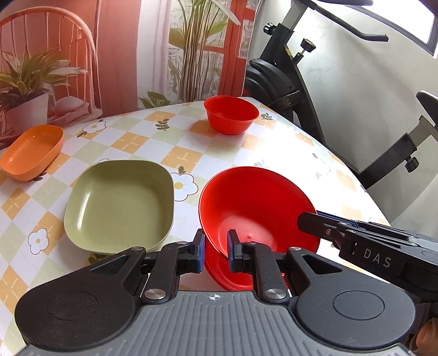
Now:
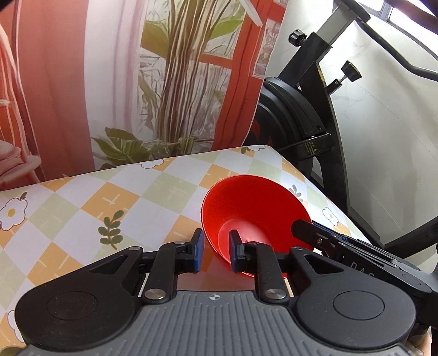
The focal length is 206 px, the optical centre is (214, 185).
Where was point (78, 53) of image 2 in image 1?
[133, 45]
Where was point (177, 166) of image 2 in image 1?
[195, 104]
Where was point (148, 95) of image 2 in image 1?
[174, 71]
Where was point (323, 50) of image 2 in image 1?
[287, 34]
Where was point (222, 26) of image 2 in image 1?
[214, 27]
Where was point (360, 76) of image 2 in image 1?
[314, 47]
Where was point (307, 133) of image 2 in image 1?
[283, 92]
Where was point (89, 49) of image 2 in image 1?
[139, 43]
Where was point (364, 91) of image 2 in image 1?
[331, 62]
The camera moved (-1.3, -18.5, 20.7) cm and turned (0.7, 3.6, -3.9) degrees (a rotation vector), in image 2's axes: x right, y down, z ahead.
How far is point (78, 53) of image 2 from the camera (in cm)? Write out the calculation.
Same point in image 1: (133, 45)
Lens distortion: too large to triangulate
Estimated depth ≈ 20.9 cm
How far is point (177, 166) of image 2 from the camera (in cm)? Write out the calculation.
Same point in image 1: (195, 104)
Lens distortion: too large to triangulate
Estimated depth ≈ 30.8 cm
